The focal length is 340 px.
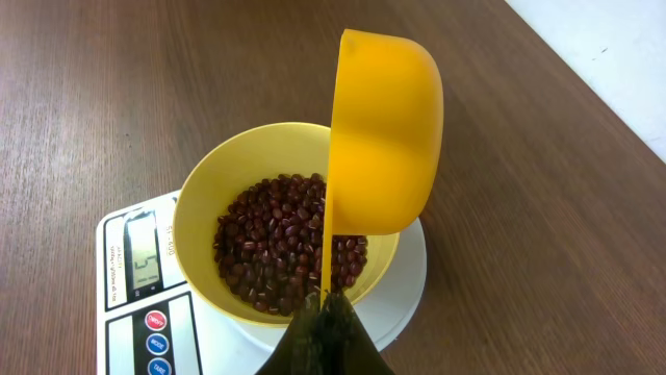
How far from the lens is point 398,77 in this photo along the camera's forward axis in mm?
97

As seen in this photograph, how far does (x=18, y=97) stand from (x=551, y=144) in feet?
1.69

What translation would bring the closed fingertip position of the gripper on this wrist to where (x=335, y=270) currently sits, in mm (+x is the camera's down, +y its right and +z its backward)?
(15, 4, -108)

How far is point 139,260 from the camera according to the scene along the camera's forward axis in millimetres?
230

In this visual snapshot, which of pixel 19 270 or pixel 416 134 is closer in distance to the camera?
pixel 416 134

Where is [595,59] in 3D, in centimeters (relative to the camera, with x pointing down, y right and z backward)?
(-13.1, 27.5, -34.6)

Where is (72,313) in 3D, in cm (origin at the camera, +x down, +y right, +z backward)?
(8.6, -17.6, -22.8)

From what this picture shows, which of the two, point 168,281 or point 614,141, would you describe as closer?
point 168,281

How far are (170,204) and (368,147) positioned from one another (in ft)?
0.66

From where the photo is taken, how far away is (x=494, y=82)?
0.36 meters

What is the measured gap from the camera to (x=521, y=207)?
0.28 metres

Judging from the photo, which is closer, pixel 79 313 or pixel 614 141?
pixel 79 313

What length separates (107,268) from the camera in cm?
22.9

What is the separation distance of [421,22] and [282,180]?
0.992ft

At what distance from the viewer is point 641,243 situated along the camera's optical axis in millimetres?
269

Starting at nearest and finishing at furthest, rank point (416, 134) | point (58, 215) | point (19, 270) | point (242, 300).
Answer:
1. point (416, 134)
2. point (242, 300)
3. point (19, 270)
4. point (58, 215)

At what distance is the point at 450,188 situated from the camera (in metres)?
0.29

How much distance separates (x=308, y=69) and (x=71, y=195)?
0.807ft

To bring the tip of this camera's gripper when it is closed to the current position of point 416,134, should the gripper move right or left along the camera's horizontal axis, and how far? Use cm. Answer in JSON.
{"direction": "right", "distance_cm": 2.5}

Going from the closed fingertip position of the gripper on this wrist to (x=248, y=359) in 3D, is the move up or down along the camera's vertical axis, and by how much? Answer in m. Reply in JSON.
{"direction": "down", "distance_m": 0.066}

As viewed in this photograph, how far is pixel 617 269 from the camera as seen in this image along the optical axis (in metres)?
0.26

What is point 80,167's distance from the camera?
0.945 ft

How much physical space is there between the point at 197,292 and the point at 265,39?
0.31 meters

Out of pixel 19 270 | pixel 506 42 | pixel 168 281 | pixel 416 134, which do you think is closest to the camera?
pixel 416 134

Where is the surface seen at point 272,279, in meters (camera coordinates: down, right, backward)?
(0.053, -0.033, -0.194)

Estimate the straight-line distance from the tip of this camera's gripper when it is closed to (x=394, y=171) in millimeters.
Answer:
44

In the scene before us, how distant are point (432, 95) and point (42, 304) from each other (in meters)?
0.28
